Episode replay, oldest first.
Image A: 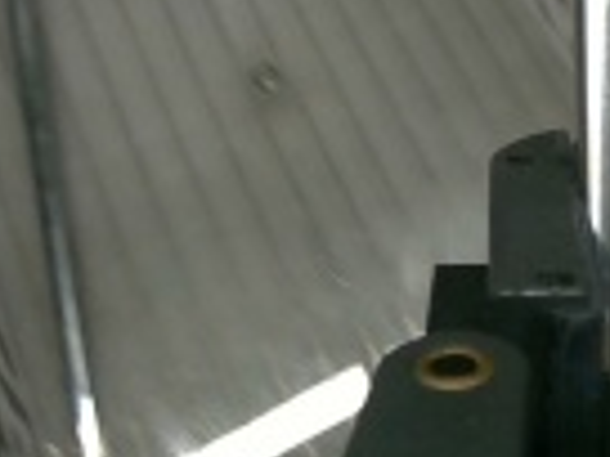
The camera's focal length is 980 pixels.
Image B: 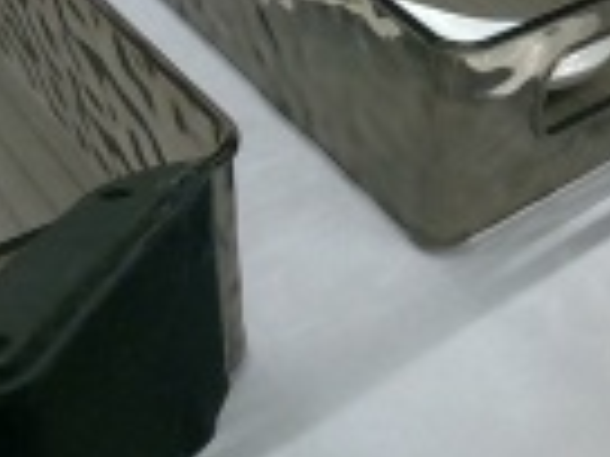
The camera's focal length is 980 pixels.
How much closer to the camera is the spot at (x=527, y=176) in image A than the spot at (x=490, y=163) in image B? 17.6 centimetres
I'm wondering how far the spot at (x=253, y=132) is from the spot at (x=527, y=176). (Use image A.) roughly 15.1 centimetres
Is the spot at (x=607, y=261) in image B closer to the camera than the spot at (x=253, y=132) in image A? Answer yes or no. no
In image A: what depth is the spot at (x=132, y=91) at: roughly 25.4 centimetres
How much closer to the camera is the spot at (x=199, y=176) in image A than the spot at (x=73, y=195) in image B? 7.0 centimetres
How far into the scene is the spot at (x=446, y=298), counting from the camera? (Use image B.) roughly 28.1 centimetres
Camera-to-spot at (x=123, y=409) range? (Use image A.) roughly 22.0 centimetres
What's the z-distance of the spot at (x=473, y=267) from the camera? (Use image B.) roughly 29.0 centimetres
